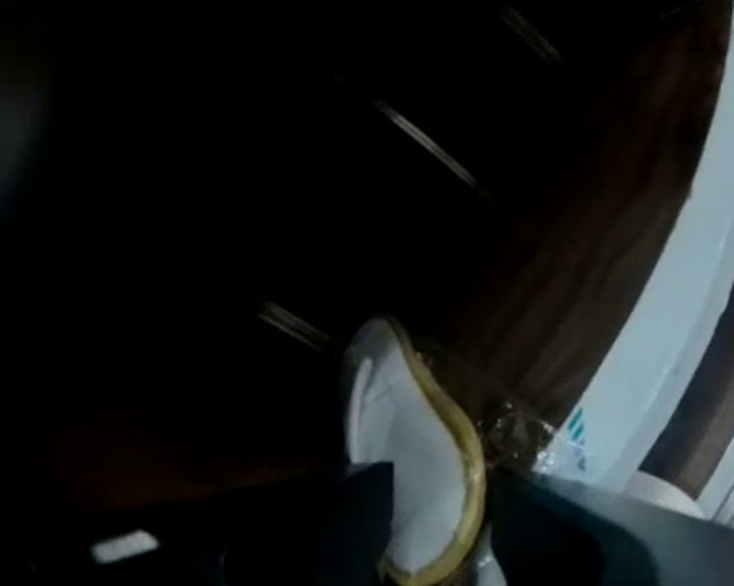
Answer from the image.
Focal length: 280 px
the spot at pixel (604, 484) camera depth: 6.0 centimeters
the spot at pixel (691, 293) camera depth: 5.8 centimeters
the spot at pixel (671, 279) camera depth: 6.3 centimeters
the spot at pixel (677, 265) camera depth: 6.2 centimeters
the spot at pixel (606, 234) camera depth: 10.7 centimeters
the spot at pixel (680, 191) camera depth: 7.2 centimeters
